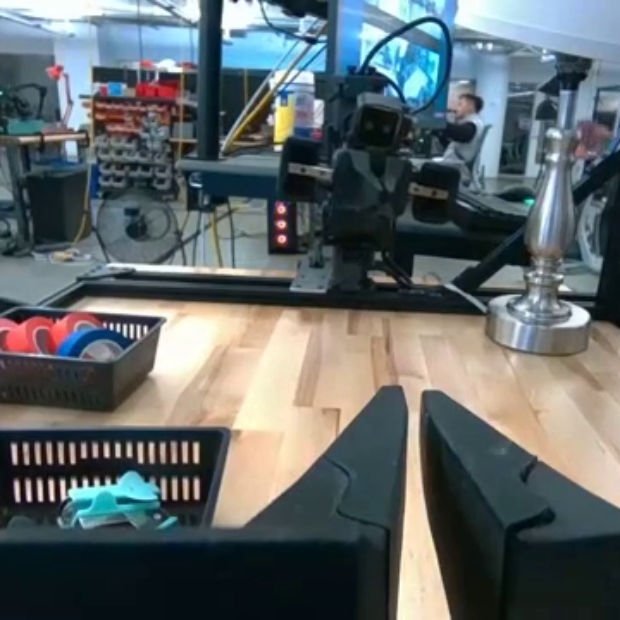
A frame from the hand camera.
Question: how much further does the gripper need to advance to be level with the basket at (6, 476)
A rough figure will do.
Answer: 15 cm.

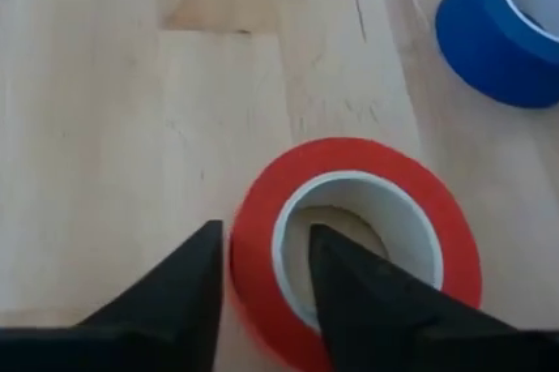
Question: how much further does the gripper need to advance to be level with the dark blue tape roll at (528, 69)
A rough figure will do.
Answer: 5 cm.

